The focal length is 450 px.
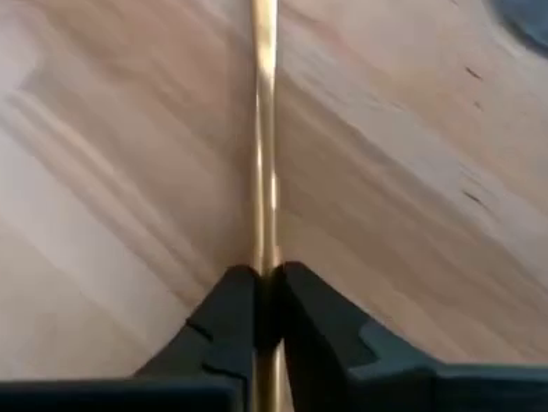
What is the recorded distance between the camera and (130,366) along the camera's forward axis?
0.100 m

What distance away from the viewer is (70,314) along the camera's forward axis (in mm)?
100

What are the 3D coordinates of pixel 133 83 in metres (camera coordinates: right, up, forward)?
(-0.034, 0.029, 0.106)

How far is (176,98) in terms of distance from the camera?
0.350ft

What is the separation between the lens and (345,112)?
11.0 centimetres

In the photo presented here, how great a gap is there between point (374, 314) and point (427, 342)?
0.044 ft

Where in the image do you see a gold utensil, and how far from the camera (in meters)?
(261, 122), 0.108 meters

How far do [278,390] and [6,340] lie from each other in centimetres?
6.4

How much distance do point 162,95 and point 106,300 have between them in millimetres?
50

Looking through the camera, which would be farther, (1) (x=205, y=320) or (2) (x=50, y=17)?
(2) (x=50, y=17)

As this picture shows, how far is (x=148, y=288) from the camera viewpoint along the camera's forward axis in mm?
102

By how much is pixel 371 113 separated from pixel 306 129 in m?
0.016

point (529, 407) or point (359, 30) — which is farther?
point (359, 30)

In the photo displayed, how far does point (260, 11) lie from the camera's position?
0.109 meters

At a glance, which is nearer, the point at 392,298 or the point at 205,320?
the point at 205,320

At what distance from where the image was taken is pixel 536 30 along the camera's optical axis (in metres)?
0.116

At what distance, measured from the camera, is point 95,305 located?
0.330ft

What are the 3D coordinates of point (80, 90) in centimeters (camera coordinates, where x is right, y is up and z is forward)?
(-4.7, 2.8, 10.4)
